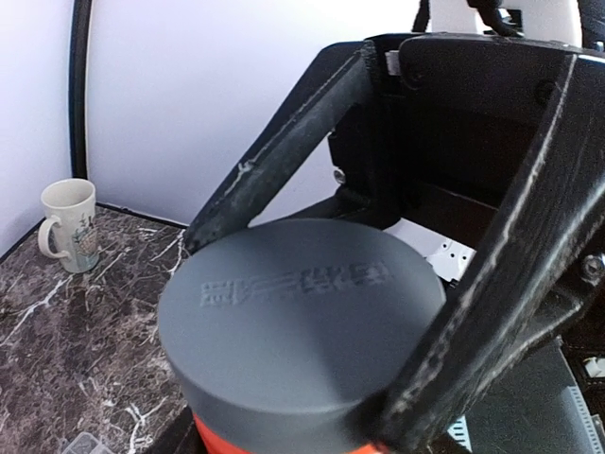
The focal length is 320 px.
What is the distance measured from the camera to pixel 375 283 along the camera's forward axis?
0.199 ft

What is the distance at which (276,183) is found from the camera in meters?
0.080

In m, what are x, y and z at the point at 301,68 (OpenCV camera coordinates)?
(0.012, -0.282, 0.529)

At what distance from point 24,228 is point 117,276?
271 millimetres

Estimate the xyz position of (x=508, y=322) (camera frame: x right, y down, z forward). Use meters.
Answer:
(0.024, 0.011, 0.031)

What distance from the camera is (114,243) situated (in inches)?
21.73

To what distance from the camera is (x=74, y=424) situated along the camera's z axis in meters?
0.276

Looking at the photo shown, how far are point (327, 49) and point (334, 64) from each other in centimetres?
1.2

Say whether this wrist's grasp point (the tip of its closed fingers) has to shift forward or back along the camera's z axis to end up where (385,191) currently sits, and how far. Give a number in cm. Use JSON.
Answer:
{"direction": "forward", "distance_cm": 2.0}

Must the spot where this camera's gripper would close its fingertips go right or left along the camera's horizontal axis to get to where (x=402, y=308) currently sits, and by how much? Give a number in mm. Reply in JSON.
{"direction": "right", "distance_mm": 17}

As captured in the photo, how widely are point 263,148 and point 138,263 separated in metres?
0.534

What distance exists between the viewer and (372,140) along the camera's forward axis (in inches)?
3.92

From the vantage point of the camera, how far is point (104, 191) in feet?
2.283

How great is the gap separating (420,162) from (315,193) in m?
0.554

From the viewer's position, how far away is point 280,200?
67.1 cm

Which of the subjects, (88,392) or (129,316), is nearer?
(88,392)

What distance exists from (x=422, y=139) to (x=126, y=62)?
65.9cm

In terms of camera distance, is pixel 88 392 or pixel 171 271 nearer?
pixel 88 392

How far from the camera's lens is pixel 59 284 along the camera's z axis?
0.434 m

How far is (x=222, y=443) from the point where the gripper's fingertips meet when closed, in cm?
4.6

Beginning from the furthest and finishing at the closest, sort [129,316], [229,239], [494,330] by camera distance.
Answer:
[129,316]
[229,239]
[494,330]

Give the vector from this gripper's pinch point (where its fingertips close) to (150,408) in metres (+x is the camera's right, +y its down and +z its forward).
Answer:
(-0.180, 0.168, 0.239)

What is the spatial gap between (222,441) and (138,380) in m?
0.393

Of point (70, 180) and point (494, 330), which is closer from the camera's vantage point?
point (494, 330)

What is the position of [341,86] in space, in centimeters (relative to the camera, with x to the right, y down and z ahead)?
(1.3, -3.9, 8.3)

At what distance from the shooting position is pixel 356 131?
0.098 metres

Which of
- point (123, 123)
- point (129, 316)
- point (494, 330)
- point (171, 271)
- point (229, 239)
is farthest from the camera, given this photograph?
point (123, 123)
